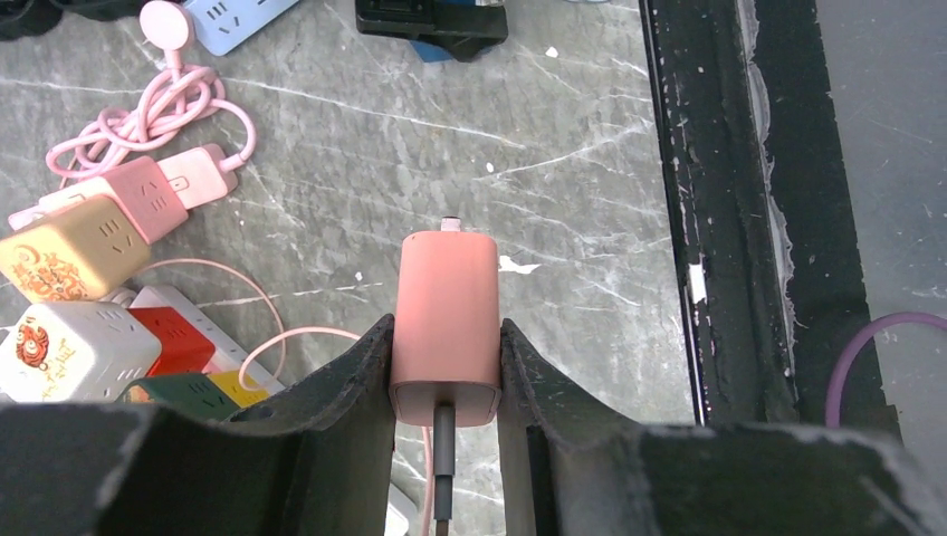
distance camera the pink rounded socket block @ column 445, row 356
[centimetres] The z-distance from the camera to the pink rounded socket block @ column 445, row 356 is 11.1 cm.
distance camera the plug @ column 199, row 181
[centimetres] The z-distance from the camera to the plug @ column 199, row 181 is 40.5 cm.
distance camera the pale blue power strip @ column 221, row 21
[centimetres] The z-distance from the camera to the pale blue power strip @ column 221, row 21 is 41.0 cm.
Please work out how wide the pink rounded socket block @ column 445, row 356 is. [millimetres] The pink rounded socket block @ column 445, row 356 has a width of 26 mm.
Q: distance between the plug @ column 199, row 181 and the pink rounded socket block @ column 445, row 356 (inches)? Going straight from the plug @ column 199, row 181 to the pink rounded socket block @ column 445, row 356 covers 15.0 in.
